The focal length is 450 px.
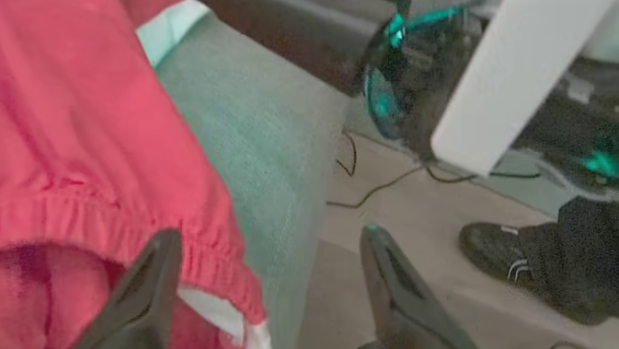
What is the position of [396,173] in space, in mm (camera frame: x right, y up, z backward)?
(193, 1, -1031)

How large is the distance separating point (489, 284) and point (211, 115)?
2.790ft

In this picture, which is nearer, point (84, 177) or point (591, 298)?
point (84, 177)

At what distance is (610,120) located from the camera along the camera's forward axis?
11.1 centimetres

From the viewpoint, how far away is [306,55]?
126 mm

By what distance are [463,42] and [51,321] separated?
137mm

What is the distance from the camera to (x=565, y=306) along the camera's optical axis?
35.90 inches

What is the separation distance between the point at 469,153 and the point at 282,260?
11.8cm

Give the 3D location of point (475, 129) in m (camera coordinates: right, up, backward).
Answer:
(0.040, 0.011, -0.115)

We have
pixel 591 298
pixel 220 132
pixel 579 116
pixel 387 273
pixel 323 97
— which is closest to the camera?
pixel 387 273

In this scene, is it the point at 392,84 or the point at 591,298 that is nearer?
the point at 392,84

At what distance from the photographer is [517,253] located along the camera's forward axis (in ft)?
3.126

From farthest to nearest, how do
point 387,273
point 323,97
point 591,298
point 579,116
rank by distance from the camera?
point 591,298 → point 323,97 → point 579,116 → point 387,273

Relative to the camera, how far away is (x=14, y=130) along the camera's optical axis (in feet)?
0.440

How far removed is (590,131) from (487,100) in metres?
0.027

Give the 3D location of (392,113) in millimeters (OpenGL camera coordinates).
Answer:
(23, 17, -133)

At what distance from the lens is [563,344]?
896 mm

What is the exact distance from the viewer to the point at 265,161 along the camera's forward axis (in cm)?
24.4

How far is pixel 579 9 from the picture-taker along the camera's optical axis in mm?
93

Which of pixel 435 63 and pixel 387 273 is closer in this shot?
pixel 387 273

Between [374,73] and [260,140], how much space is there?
134 millimetres

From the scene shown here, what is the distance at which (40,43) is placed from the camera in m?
0.144

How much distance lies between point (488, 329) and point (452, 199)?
1.060ft
